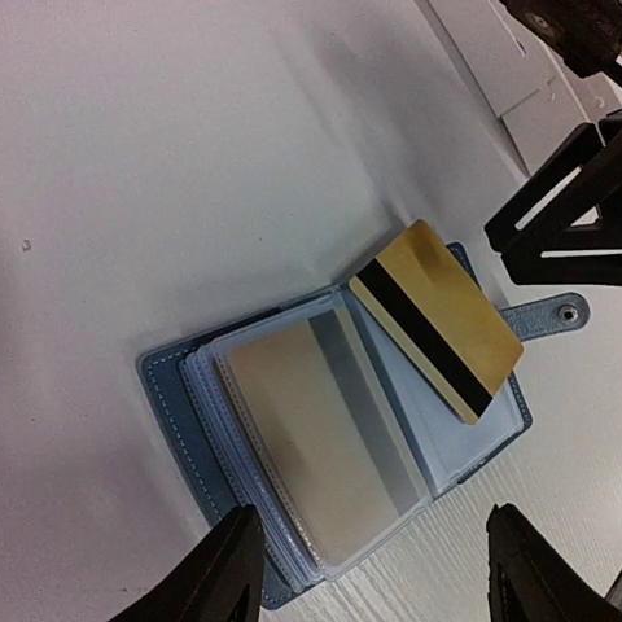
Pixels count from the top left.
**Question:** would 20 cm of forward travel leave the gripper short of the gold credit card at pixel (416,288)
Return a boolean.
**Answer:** False

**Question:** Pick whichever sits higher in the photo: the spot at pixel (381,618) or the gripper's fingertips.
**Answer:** The gripper's fingertips

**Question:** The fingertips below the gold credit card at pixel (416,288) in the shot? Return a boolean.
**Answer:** True

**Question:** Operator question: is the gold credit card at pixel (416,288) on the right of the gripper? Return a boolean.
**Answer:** True

